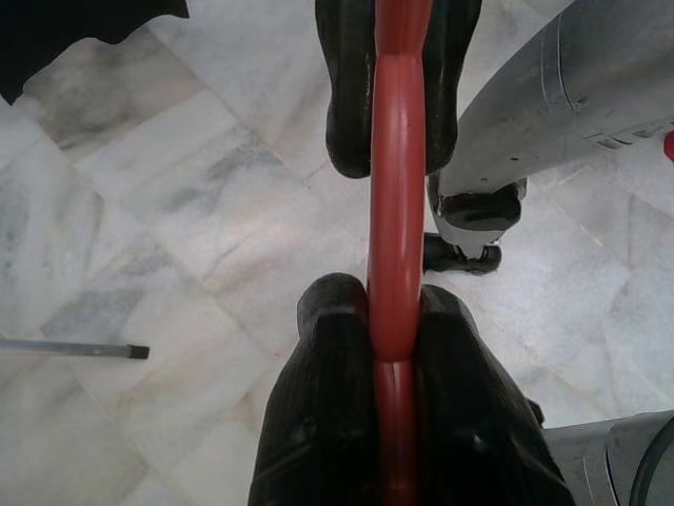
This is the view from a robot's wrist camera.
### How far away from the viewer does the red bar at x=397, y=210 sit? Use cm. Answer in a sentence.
The red bar at x=397, y=210 has a depth from the camera of 7.2 centimeters.

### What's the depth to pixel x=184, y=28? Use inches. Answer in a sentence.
In this image, the depth of pixel x=184, y=28 is roughly 37.6 inches.

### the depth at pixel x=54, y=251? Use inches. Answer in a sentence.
In camera coordinates, pixel x=54, y=251 has a depth of 33.7 inches.

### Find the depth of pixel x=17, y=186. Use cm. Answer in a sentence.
The range from the camera to pixel x=17, y=186 is 89.4 centimeters.

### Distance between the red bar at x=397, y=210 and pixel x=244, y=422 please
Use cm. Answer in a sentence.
The distance from the red bar at x=397, y=210 to pixel x=244, y=422 is 77.9 centimeters.

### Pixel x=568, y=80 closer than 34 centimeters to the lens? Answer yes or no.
Yes

